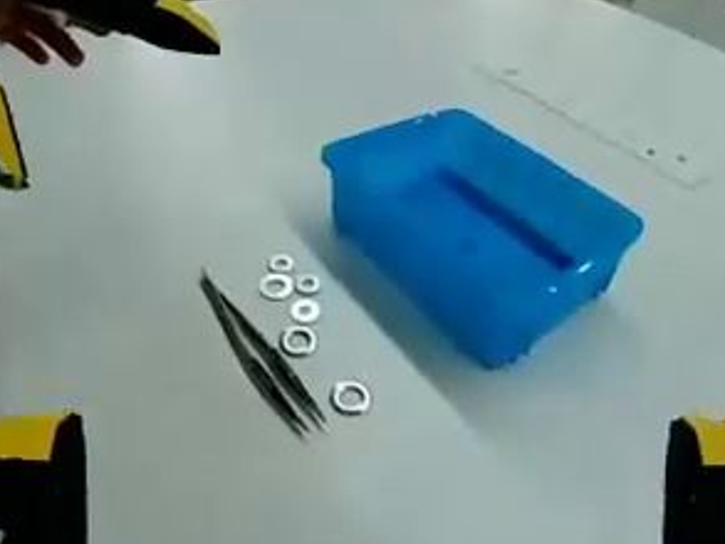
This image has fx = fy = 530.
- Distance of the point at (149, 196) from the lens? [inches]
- 14.1 inches or so.
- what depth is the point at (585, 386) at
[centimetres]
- 25.5 centimetres or so.
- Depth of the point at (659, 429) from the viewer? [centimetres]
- 23.2 centimetres, roughly.
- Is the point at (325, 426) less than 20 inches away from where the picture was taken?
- Yep.
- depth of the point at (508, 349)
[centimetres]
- 24.9 centimetres, roughly.
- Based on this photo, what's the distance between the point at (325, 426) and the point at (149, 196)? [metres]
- Somewhere around 0.221 metres.
